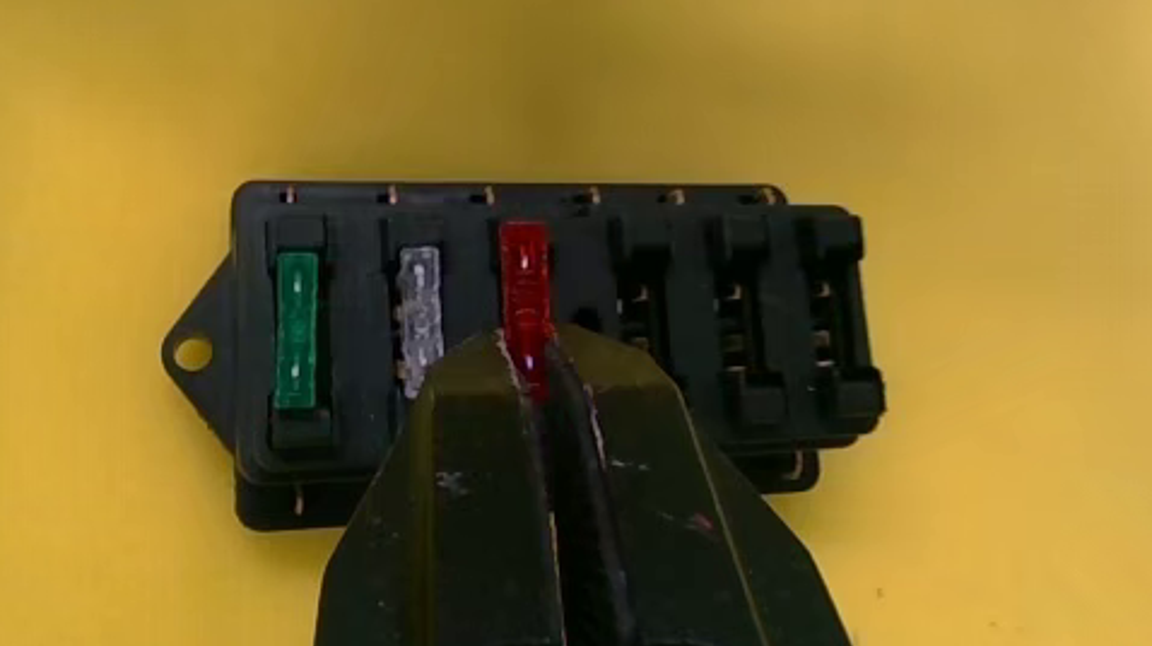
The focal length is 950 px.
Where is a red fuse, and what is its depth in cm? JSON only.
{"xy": [521, 242], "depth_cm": 10.6}
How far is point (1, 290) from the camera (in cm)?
12.6
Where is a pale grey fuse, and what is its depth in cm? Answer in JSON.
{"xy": [420, 278], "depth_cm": 12.2}
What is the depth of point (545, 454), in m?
0.079
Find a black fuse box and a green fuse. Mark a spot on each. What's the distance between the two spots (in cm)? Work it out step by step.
Black fuse box: at (736, 280), depth ≈ 13.5 cm
Green fuse: at (295, 266), depth ≈ 11.9 cm
Difference in the image plane ≈ 6.0 cm
Depth difference = 13.5 - 11.9 = 1.6 cm
Straight-line distance = √(difference in the image plane² + depth difference²) = √(6.0² + 1.6²) = 6.2 cm
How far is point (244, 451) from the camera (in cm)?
11.6
